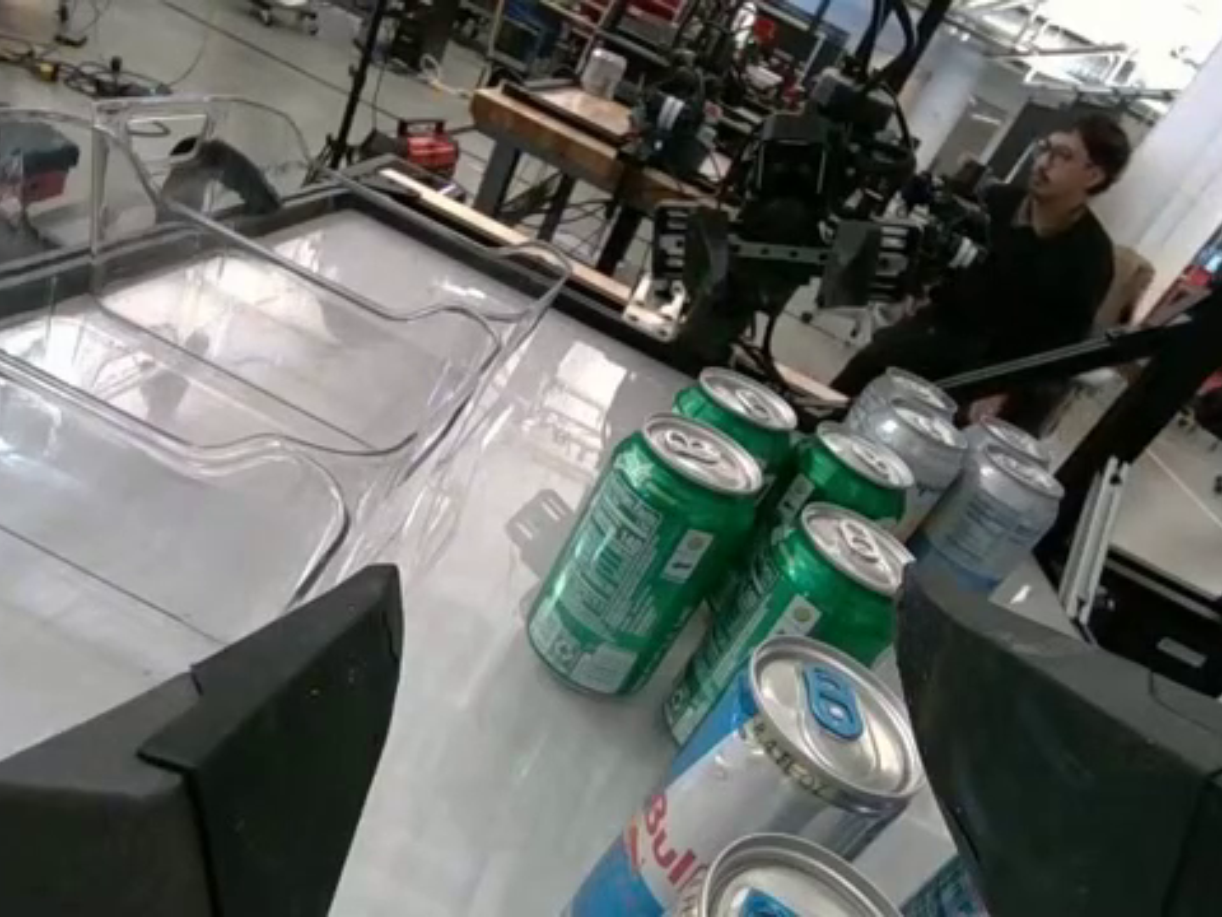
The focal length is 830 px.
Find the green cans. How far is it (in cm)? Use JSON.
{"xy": [711, 538], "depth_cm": 32.6}
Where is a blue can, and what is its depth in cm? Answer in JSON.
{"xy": [800, 750], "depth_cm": 20.4}
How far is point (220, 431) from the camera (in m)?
0.425
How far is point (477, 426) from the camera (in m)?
0.535
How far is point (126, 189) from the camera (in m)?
0.485
